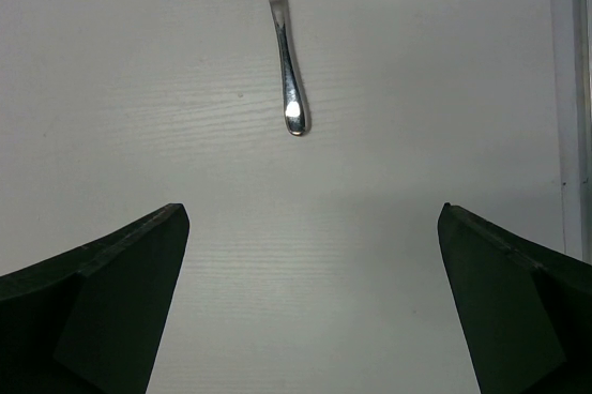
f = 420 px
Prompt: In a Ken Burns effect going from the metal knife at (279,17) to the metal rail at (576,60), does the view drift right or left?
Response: right

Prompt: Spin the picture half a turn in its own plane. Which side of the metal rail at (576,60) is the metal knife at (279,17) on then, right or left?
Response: right

